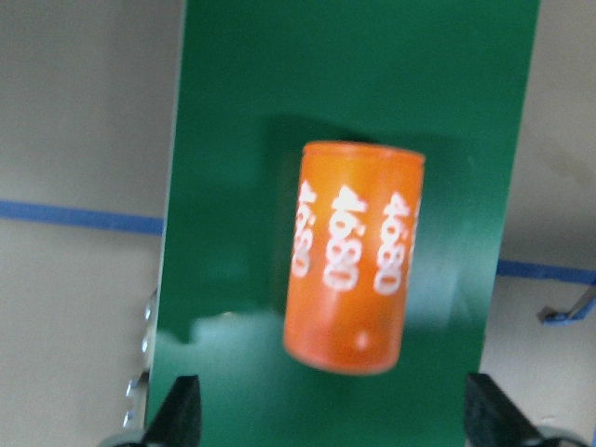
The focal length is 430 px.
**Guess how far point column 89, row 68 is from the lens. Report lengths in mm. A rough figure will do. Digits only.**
231

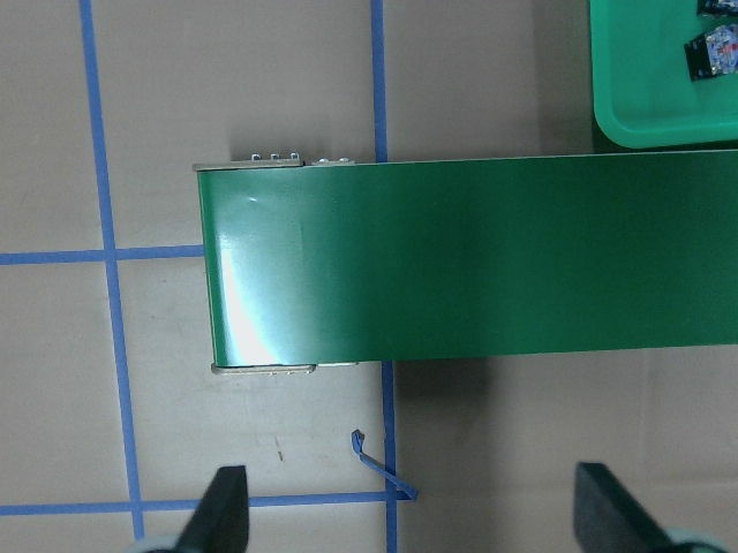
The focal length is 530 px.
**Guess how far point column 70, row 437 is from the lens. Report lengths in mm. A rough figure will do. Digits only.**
489

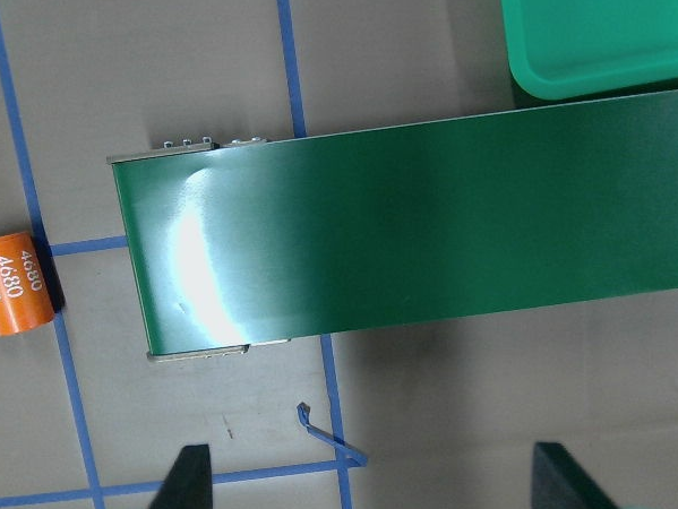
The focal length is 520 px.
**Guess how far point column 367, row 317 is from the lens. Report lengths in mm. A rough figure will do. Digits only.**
401

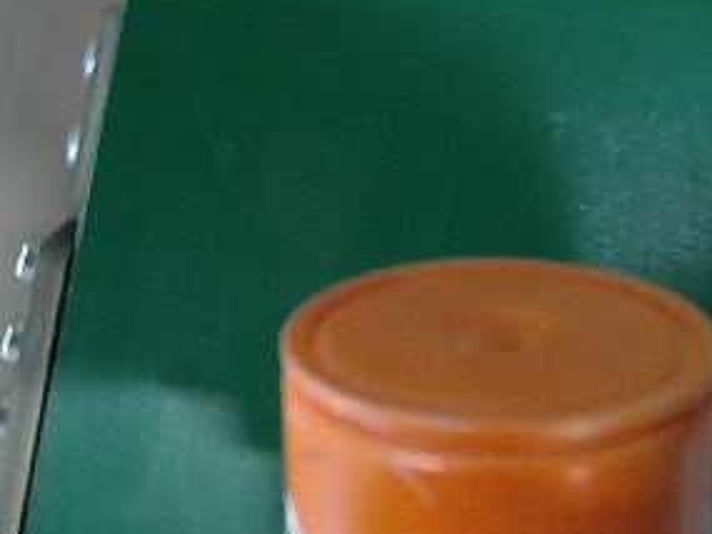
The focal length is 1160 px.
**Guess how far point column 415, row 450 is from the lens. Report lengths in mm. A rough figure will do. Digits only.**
115

